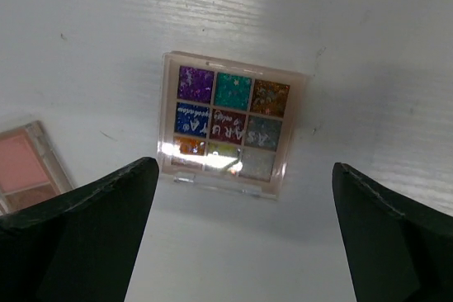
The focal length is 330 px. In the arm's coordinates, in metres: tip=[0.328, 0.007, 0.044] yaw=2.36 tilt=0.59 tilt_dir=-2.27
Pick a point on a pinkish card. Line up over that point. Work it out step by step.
Pinkish card: pixel (21, 166)
Going straight down, the gripper lands at: (248, 146)
Offset right in the image ≈ -0.134 m
Offset up in the image ≈ -0.016 m
Image right, in the arm's axes = (cos(yaw), sin(yaw)) = (cos(2.36), sin(2.36)) = (-0.710, 0.704)
Image up, in the arm's axes = (-sin(yaw), cos(yaw)) = (-0.704, -0.710)
Move = offset right × image right + offset up × image up = -0.134 × (-0.710, 0.704) + (-0.016) × (-0.704, -0.710) = (0.106, -0.083) m
Target = tip + move = (0.328, 0.007) + (0.106, -0.083) = (0.434, -0.076) m
Distance to move = √(0.106² + (-0.083)²) = 0.135 m
Lined up before moving (within 0.02 m)? 0.135 ≥ 0.02, so no
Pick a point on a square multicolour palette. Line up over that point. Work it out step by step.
Square multicolour palette: pixel (232, 125)
Going straight down, the gripper lands at: (248, 146)
Offset right in the image ≈ -0.008 m
Offset up in the image ≈ 0.013 m
Image right, in the arm's axes = (cos(yaw), sin(yaw)) = (cos(2.36), sin(2.36)) = (-0.710, 0.704)
Image up, in the arm's axes = (-sin(yaw), cos(yaw)) = (-0.704, -0.710)
Move = offset right × image right + offset up × image up = -0.008 × (-0.710, 0.704) + 0.013 × (-0.704, -0.710) = (-0.003, -0.015) m
Target = tip + move = (0.328, 0.007) + (-0.003, -0.015) = (0.325, -0.008) m
Distance to move = √((-0.003)² + (-0.015)²) = 0.015 m
Lined up before moving (within 0.02 m)? 0.015 < 0.02, so yes
